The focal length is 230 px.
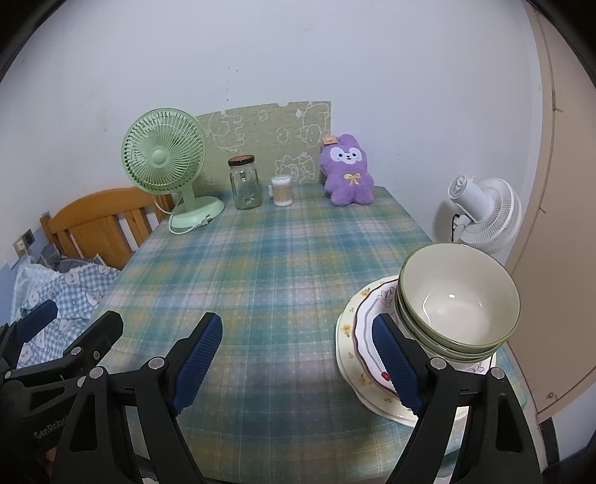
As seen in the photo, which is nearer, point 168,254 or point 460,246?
point 460,246

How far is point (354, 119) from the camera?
0.588 m

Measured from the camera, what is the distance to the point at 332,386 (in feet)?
0.744

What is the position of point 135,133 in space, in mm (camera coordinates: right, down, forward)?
(-357, -272, 364)

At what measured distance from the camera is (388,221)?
20.14 inches

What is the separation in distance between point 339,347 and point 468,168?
2.850 feet

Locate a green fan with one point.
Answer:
[166,160]

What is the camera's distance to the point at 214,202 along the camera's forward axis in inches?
24.71

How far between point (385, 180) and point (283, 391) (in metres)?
0.702

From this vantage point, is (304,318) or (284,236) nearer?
(304,318)

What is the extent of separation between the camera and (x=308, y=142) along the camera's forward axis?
633 mm

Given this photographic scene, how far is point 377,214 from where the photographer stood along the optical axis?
544 mm

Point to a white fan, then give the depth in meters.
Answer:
[484,212], 0.543 meters

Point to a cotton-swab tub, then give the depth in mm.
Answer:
[282, 192], 585 mm

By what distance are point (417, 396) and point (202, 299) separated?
1.147 ft

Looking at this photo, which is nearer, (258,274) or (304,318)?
(304,318)

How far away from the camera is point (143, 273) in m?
0.413

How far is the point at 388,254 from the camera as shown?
0.413 meters

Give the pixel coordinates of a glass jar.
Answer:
[246,182]

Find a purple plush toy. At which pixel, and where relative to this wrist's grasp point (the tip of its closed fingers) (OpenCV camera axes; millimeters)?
(348, 171), offset (136, -255, 434)

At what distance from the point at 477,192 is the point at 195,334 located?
2.558 ft

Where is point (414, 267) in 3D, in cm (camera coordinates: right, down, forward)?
(11.0, 1.2, 19.5)
